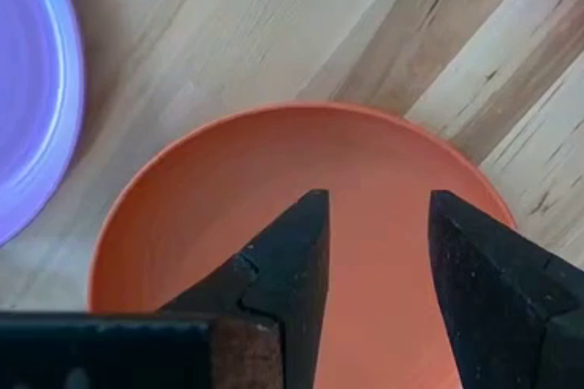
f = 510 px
From the fingertips, the distance to the orange plate at <225, 200> comes to 14.6 centimetres.
